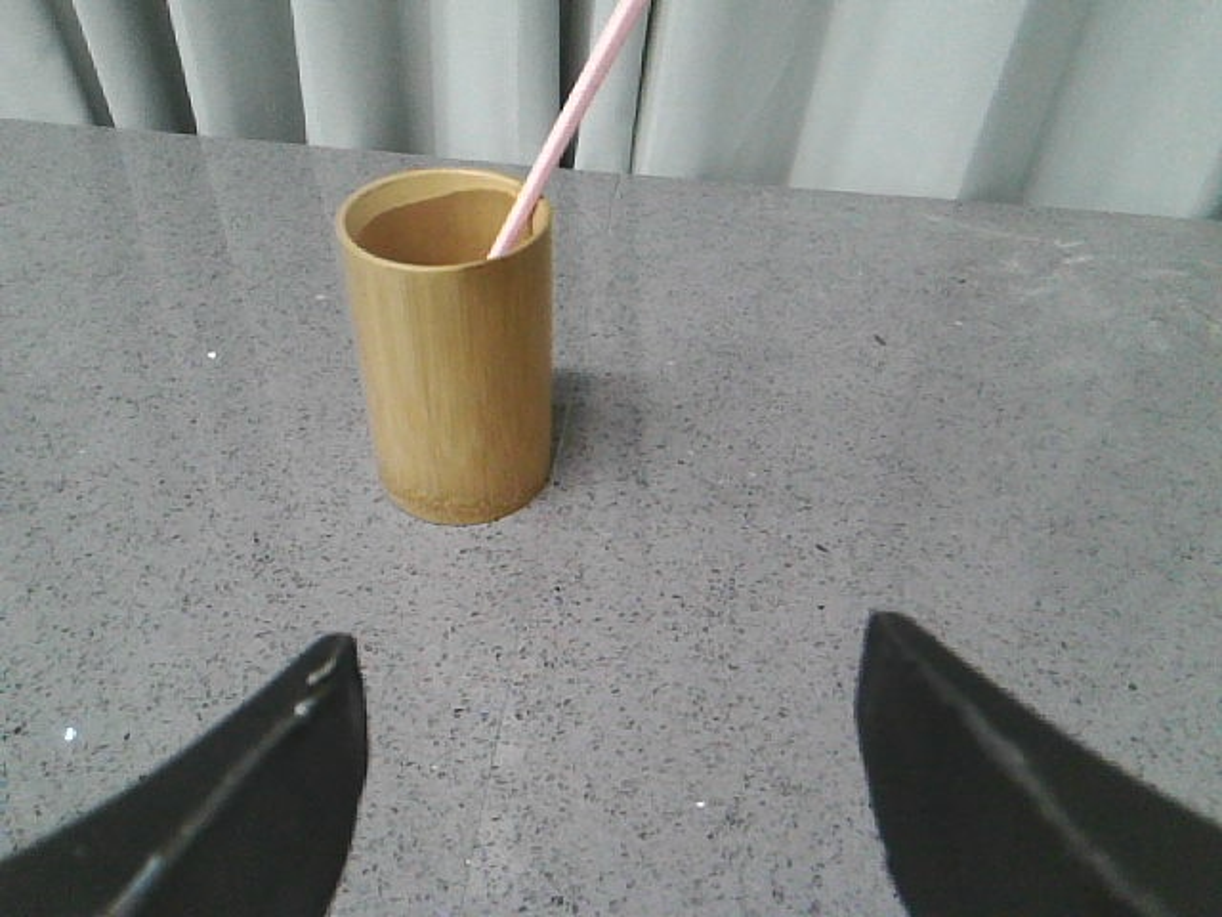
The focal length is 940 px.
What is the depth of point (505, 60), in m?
0.647
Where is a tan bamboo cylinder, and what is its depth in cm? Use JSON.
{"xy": [453, 344], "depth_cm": 34.3}
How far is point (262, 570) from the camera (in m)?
0.386
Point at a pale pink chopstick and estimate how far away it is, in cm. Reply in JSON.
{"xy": [569, 119], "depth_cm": 35.4}
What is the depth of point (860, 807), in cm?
31.9
